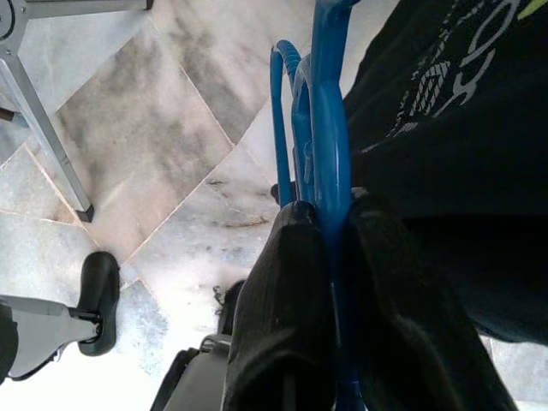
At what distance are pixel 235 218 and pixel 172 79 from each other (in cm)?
30.9

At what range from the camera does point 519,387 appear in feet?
2.261

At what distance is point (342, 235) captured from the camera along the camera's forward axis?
0.254ft

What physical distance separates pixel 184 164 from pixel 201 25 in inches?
11.34

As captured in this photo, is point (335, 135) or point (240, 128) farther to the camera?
point (240, 128)

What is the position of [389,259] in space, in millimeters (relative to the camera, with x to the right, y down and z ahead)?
(20, 10, 61)

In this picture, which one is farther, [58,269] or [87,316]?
[58,269]

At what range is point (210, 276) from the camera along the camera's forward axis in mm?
681

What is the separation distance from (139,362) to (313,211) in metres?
0.720

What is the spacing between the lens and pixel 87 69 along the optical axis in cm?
69.8

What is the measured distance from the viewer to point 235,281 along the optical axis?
680 millimetres

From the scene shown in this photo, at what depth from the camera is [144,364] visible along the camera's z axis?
675 millimetres

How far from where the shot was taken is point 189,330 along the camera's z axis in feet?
2.219

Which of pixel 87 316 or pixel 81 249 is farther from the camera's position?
pixel 81 249

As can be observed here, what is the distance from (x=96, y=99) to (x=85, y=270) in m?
0.337

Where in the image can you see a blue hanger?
(330, 145)

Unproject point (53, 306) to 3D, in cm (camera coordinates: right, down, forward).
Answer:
(-31.1, 14.5, 49.1)

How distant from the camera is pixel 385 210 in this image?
0.241 feet
